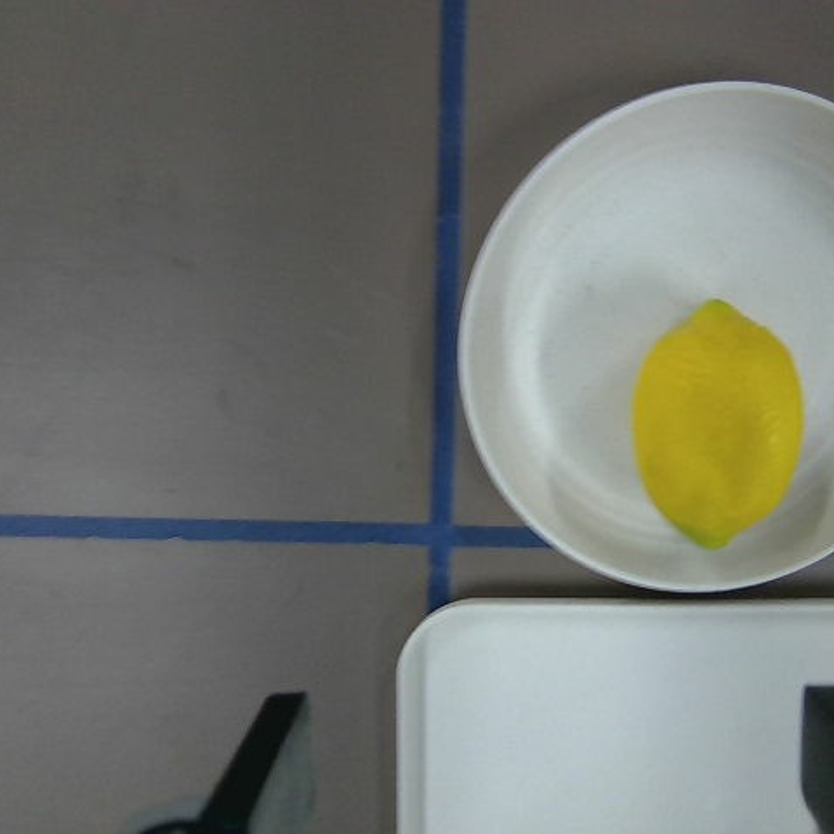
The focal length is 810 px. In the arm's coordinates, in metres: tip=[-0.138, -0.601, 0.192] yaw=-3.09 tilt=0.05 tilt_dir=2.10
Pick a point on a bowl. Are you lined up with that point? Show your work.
Bowl: pixel (749, 195)
Spot straight below the gripper: (512, 496)
Error right in the image: about 0.098 m
Error up in the image: about 0.117 m
Image right, in the arm's axes = (cos(yaw), sin(yaw)) = (cos(-3.09), sin(-3.09)) = (-0.999, -0.052)
Image up, in the arm's axes = (-sin(yaw), cos(yaw)) = (0.052, -0.999)
Move = error right * image right + error up * image up = 0.098 * (-0.999, -0.052) + 0.117 * (0.052, -0.999) = (-0.092, -0.122) m
Goal = tip + move = (-0.138, -0.601) + (-0.092, -0.122) = (-0.230, -0.723) m
Length of the move = sqrt((-0.092)^2 + (-0.122)^2) = 0.153 m
Lined up (within 0.02 m)? 0.153 >= 0.02, so no
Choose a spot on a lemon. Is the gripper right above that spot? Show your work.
Lemon: pixel (718, 416)
Spot straight below the gripper: (512, 496)
Error right in the image: about 0.073 m
Error up in the image: about 0.035 m
Image right, in the arm's axes = (cos(yaw), sin(yaw)) = (cos(-3.09), sin(-3.09)) = (-0.999, -0.052)
Image up, in the arm's axes = (-sin(yaw), cos(yaw)) = (0.052, -0.999)
Move = error right * image right + error up * image up = 0.073 * (-0.999, -0.052) + 0.035 * (0.052, -0.999) = (-0.071, -0.039) m
Goal = tip + move = (-0.138, -0.601) + (-0.071, -0.039) = (-0.209, -0.640) m
Length of the move = sqrt((-0.071)^2 + (-0.039)^2) = 0.081 m
Lined up (within 0.02 m)? 0.081 >= 0.02, so no
